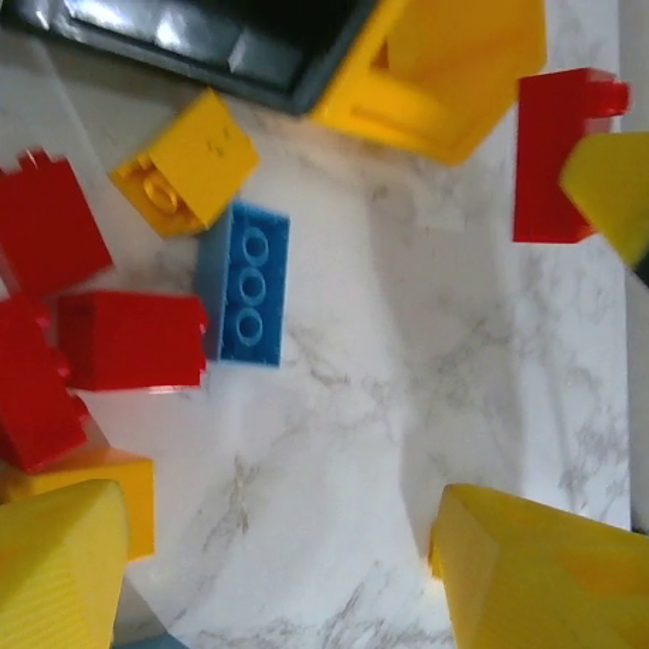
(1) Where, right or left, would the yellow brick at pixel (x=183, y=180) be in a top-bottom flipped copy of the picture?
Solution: left
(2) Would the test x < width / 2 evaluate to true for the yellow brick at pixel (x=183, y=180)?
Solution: yes
